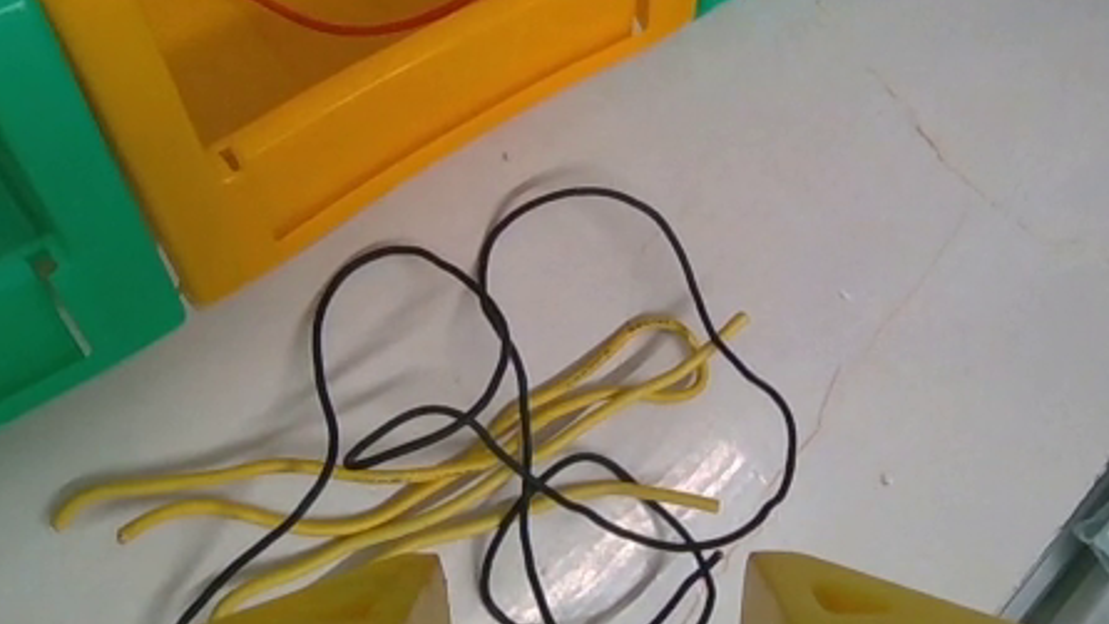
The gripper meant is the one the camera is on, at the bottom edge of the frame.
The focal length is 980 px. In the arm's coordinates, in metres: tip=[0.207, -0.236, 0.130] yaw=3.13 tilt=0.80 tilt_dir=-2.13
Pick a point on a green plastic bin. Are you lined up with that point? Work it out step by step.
Green plastic bin: pixel (16, 309)
Going straight down, the gripper lands at: (325, 527)
Gap right in the picture ≈ -0.055 m
Gap up in the picture ≈ 0.035 m
Picture right, in the arm's axes = (cos(yaw), sin(yaw)) = (cos(3.13), sin(3.13)) = (-1.000, 0.012)
Picture up, in the arm's axes = (-sin(yaw), cos(yaw)) = (-0.012, -1.000)
Move = gap right * picture right + gap up * picture up = -0.055 * (-1.000, 0.012) + 0.035 * (-0.012, -1.000) = (0.055, -0.036) m
Goal = tip + move = (0.207, -0.236) + (0.055, -0.036) = (0.262, -0.272) m
Distance to move = sqrt(0.055^2 + (-0.036)^2) = 0.066 m
Lined up (within 0.02 m)? 0.066 >= 0.02, so no
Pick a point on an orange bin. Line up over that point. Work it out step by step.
Orange bin: pixel (254, 123)
Going straight down, the gripper lands at: (325, 527)
Gap right in the picture ≈ -0.025 m
Gap up in the picture ≈ 0.066 m
Picture right, in the arm's axes = (cos(yaw), sin(yaw)) = (cos(3.13), sin(3.13)) = (-1.000, 0.012)
Picture up, in the arm's axes = (-sin(yaw), cos(yaw)) = (-0.012, -1.000)
Move = gap right * picture right + gap up * picture up = -0.025 * (-1.000, 0.012) + 0.066 * (-0.012, -1.000) = (0.024, -0.066) m
Goal = tip + move = (0.207, -0.236) + (0.024, -0.066) = (0.231, -0.302) m
Distance to move = sqrt(0.024^2 + (-0.066)^2) = 0.070 m
Lined up before the move (within 0.02 m)? 0.070 >= 0.02, so no
